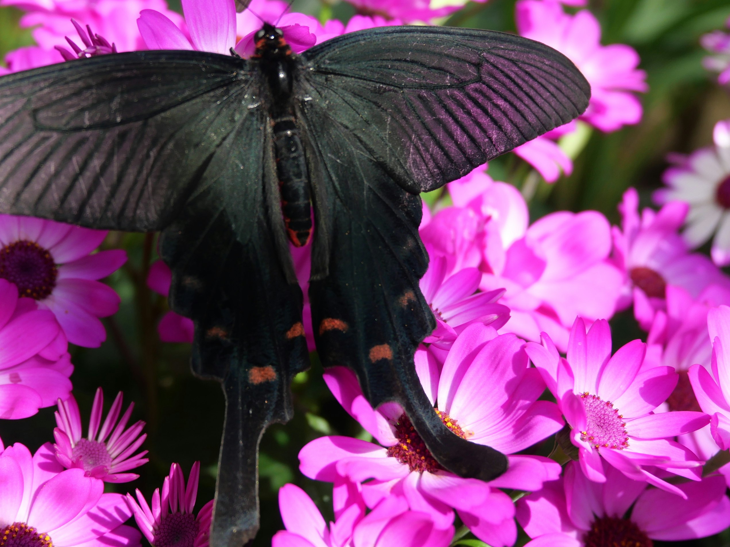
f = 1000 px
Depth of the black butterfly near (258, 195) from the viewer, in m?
0.160 m, roughly.
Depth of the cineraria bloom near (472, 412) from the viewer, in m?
0.149 m, roughly.
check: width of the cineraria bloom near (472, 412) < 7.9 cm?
yep
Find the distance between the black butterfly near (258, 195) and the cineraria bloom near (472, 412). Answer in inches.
Just about 1.9 in.
